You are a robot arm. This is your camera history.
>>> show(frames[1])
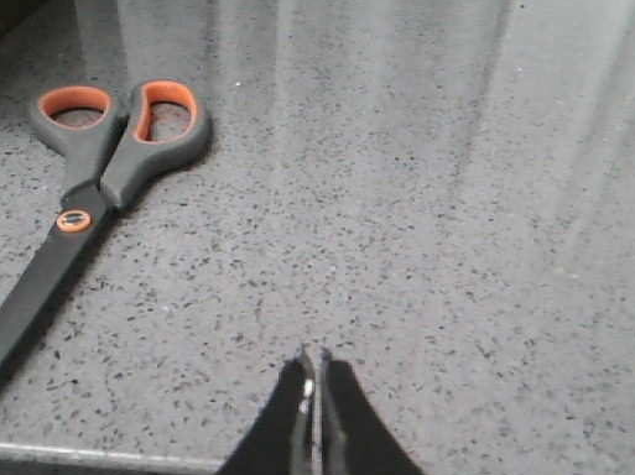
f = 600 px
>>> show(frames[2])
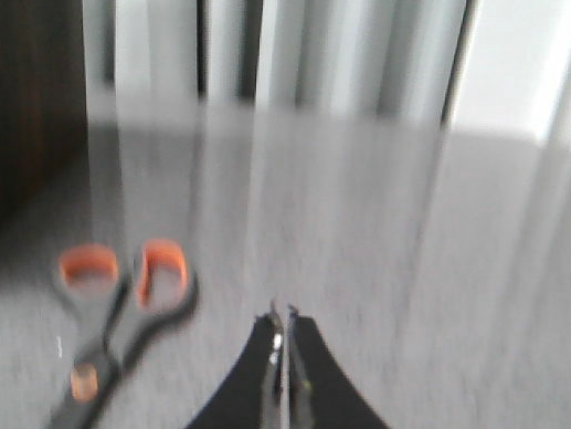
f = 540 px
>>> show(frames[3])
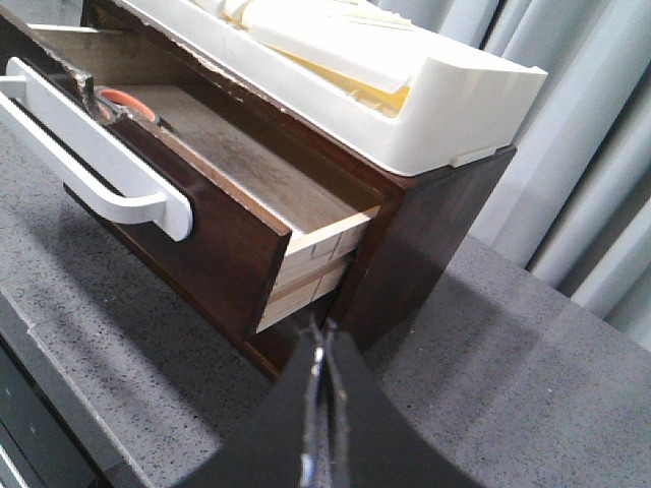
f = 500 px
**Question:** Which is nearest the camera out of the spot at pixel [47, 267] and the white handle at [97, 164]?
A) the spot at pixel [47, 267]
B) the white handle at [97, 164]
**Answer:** B

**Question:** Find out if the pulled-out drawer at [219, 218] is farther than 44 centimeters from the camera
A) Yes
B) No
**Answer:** B

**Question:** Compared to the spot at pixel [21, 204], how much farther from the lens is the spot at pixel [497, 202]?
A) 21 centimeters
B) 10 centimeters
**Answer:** A

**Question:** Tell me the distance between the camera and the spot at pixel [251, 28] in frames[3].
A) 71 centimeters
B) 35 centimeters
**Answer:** B

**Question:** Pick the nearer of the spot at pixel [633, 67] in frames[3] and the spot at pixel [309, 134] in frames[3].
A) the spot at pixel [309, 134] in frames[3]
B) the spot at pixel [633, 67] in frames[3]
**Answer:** A

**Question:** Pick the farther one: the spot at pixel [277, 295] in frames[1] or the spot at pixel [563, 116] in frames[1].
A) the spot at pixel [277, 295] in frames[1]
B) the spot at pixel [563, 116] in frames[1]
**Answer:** B

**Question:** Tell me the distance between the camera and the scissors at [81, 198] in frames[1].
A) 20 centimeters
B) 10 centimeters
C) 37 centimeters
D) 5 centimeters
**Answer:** A

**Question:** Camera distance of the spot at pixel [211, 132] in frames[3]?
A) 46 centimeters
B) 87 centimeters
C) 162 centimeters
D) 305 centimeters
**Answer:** A

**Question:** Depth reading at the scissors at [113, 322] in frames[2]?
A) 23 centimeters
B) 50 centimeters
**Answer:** A

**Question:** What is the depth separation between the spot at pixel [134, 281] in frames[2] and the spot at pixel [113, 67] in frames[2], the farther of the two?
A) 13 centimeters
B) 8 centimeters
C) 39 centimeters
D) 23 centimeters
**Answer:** C

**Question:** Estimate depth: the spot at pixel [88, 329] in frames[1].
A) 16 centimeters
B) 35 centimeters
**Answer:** A

